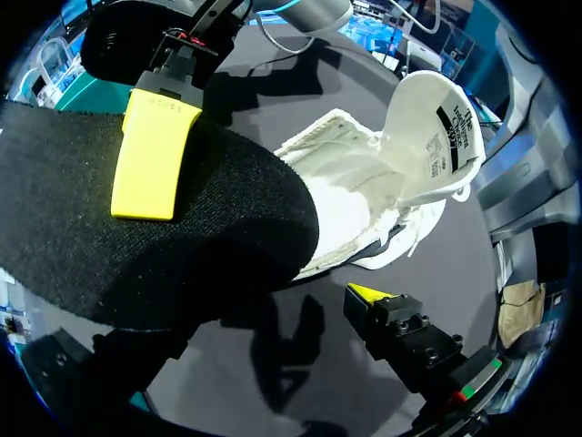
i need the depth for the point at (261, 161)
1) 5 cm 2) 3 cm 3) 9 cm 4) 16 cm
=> 3) 9 cm
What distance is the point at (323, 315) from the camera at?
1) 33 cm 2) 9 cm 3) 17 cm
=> 3) 17 cm
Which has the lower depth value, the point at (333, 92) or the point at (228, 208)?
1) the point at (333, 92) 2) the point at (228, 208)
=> 2) the point at (228, 208)
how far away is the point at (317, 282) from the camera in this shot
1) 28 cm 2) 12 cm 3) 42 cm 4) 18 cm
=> 4) 18 cm
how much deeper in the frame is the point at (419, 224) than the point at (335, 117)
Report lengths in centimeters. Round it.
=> 5 cm
